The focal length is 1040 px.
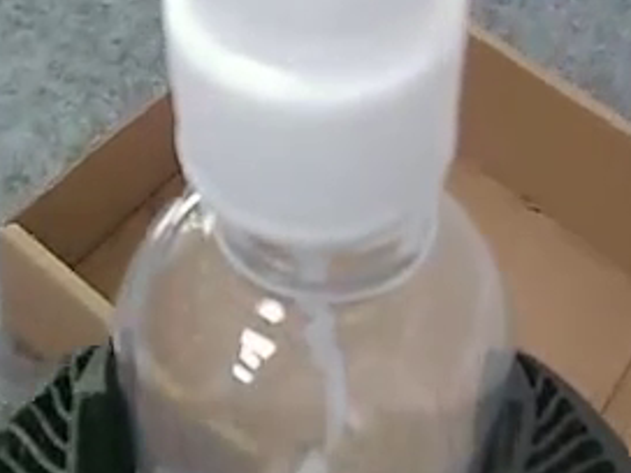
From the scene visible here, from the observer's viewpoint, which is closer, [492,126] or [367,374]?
[367,374]

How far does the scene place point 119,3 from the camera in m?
0.371

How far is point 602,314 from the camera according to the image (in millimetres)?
339

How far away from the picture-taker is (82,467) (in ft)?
0.360

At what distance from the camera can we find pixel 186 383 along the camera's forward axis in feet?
0.359

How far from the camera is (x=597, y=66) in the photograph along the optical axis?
1.309ft

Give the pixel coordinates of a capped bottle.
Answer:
(312, 274)

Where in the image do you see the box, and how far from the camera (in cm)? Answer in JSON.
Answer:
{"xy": [608, 212], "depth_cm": 34.2}

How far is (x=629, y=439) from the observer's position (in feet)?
0.859

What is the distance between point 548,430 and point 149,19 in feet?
0.942

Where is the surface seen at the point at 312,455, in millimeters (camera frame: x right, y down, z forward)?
(0, 22, 110)

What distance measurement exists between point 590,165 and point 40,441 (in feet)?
0.843

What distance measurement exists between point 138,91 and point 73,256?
72 mm

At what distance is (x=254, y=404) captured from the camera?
0.107 metres

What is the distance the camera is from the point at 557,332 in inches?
13.10

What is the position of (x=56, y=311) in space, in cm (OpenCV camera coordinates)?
(-6.3, 1.8, 25.8)

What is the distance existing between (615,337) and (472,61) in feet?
0.326
